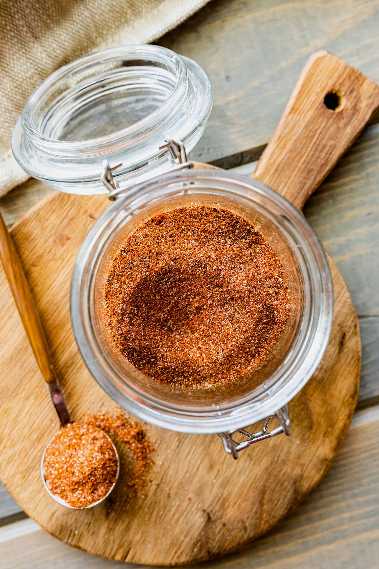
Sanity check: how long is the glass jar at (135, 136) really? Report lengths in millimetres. Approximately 171 mm.
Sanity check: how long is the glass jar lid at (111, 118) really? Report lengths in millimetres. Approximately 90 mm.
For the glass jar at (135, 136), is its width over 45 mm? Yes.
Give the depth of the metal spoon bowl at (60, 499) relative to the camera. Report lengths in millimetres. Approximately 272 mm.
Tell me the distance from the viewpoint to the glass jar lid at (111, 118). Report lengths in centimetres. Approximately 28.8 cm.
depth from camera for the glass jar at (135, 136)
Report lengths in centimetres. Approximately 24.7 cm.
